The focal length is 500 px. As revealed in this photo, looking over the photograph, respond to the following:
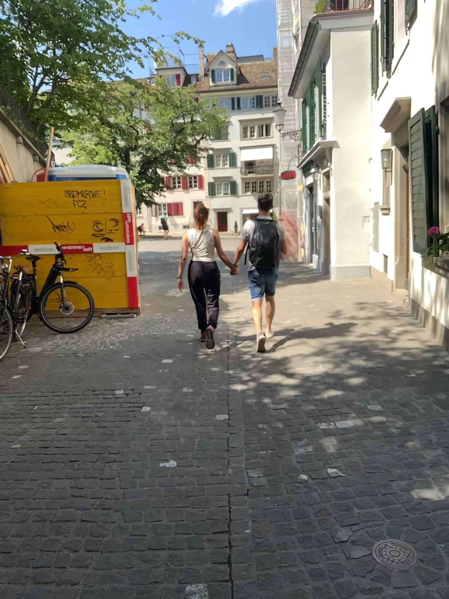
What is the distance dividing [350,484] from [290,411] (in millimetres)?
1115

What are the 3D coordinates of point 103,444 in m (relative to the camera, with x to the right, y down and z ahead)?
(-0.81, 0.97, 3.32)

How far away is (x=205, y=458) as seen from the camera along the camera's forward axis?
3.11 meters

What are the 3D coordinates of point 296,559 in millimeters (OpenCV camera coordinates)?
(307, 1121, 2152)

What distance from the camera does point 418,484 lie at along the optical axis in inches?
103

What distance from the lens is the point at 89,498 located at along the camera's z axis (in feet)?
8.79

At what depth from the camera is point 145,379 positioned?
4.69 m

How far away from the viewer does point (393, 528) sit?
7.48 ft

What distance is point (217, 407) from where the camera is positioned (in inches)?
156

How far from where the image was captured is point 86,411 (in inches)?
153

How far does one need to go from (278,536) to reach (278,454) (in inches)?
31.9

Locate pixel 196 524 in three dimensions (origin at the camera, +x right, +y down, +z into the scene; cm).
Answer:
(-14, 110, 244)

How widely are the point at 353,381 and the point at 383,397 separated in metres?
0.48

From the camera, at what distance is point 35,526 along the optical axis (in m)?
2.44

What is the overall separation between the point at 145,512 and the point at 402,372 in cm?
270

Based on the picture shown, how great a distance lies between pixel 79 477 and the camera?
2900mm
